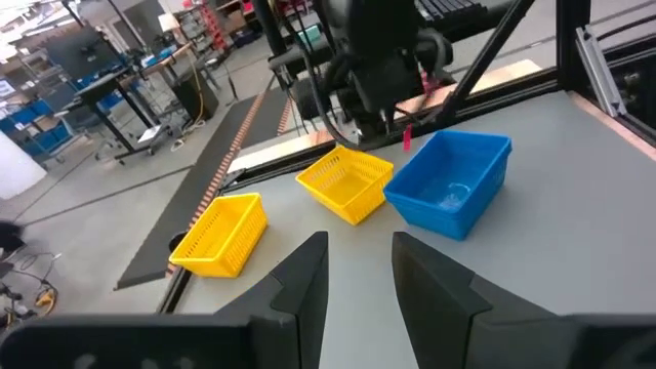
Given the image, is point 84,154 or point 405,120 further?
point 84,154

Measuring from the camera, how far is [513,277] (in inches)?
14.30

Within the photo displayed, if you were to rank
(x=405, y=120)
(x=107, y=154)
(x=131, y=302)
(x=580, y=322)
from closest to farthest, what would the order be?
1. (x=580, y=322)
2. (x=405, y=120)
3. (x=131, y=302)
4. (x=107, y=154)

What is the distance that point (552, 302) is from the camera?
327mm

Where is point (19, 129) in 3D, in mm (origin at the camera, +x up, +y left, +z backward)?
(803, 4256, -4501)

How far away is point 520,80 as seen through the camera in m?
0.620

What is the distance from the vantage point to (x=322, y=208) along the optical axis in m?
0.596

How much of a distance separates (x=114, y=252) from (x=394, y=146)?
9.377ft

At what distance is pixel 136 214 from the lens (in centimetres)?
306.4

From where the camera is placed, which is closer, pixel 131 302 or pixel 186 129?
pixel 131 302

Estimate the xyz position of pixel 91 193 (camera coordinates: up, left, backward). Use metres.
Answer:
(-0.060, 2.909, -4.001)

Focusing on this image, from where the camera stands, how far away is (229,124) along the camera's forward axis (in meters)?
3.939

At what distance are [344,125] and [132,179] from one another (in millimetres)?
3857

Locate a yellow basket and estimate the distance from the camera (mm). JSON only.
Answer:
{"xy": [346, 183], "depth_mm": 620}

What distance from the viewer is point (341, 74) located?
0.378m

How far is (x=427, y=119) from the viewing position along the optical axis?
2.065 feet

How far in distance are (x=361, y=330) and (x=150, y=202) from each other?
3295 millimetres
